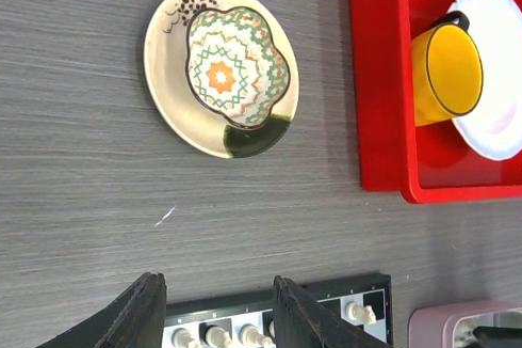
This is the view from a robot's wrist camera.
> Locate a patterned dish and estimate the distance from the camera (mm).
(237,66), 371 millimetres
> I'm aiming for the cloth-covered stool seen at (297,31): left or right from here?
I can't tell, because I don't see any cloth-covered stool.
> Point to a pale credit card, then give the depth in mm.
I can't answer that: there isn't a pale credit card in the photo.
